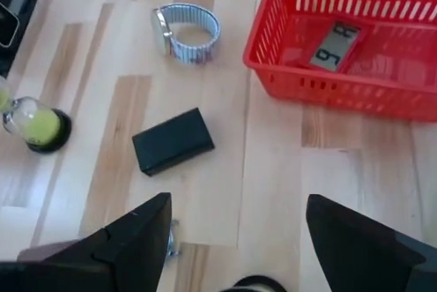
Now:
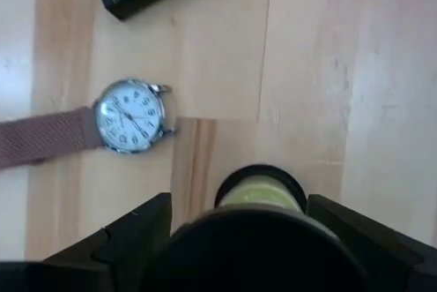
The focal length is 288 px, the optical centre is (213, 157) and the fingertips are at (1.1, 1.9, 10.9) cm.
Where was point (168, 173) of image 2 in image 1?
[172, 288]
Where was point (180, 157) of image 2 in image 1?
[181, 275]
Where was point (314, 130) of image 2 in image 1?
[278, 244]
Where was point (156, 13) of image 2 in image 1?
[173, 172]
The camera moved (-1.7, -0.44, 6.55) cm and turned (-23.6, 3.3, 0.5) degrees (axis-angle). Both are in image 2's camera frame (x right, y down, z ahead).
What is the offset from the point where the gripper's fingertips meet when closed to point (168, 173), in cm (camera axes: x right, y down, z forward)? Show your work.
Match in image 1: (172, 288)
Lens distortion: small, but the parallax is too slight for a reliable depth
Depth ≈ 15.6 cm
Right of the camera = (x − centre x) × depth ÷ focal length = (168 − 213) × 15.6 ÷ 288 = -2.4 cm
Down from the camera = (y − centre y) × depth ÷ focal length = (173 − 157) × 15.6 ÷ 288 = 0.9 cm
From the fingertips = (right, down, depth) − fingertips = (-2.4, 0.9, 15.6) − (1.1, 1.9, 10.9) = (-3.5, -1.0, 4.7) cm
Would the fingertips close on that exact spot? no
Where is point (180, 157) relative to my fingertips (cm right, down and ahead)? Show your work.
Match in image 1: (181, 275)
Lens distortion: small
Without the rotation = (181, 275) rotated by (23.6, -3.3, -0.5) degrees = (167, 151)
Parallax in x = 167 − 180 = -13 px
Pixels from centre = 167 − 213 = -46 px
Depth = (focal length × move right − pixels from centre × move ahead) ÷ parallax = (288 × (-1.7) − (-46) × 6.55) ÷ (-13) = (-489.6 − (-301.3)) ÷ (-13) = -188.3 ÷ (-13) = 14.5 cm
Right of the camera = (x − centre x) × depth ÷ focal length = (180 − 213) × 14.5 ÷ 288 = -1.7 cm
Down from the camera = (y − centre y) × depth ÷ focal length = (157 − 157) × 14.5 ÷ 288 = 0.0 cm
From the fingertips = (right, down, depth) − fingertips = (-1.7, 0.0, 14.5) − (1.1, 1.9, 10.9) = (-2.8, -1.9, 3.6) cm
Would the fingertips close on that exact spot? no
